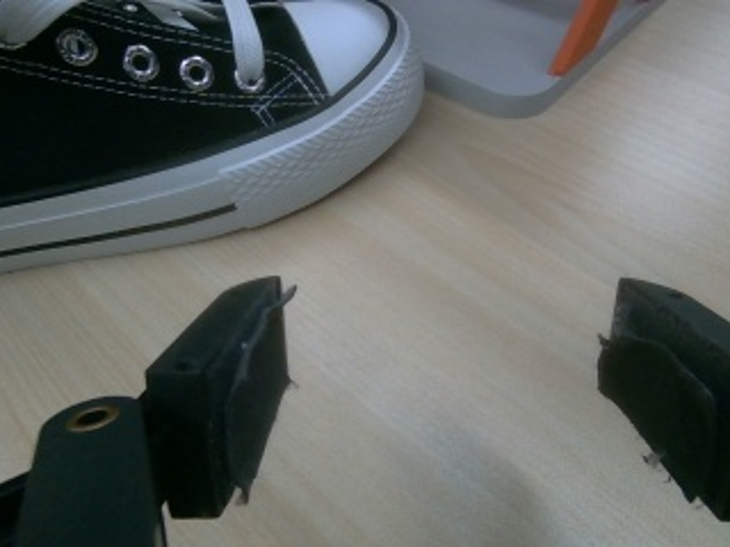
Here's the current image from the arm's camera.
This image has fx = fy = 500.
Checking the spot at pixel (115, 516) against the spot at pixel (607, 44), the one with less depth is the spot at pixel (115, 516).
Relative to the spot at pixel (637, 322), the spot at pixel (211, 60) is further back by eight centimetres.
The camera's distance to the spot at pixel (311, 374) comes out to fifteen centimetres.
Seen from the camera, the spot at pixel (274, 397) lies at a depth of nine centimetres.
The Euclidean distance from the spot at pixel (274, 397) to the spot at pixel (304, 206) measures eleven centimetres.
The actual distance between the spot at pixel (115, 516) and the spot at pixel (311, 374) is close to eleven centimetres.
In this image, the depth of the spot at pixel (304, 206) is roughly nineteen centimetres.
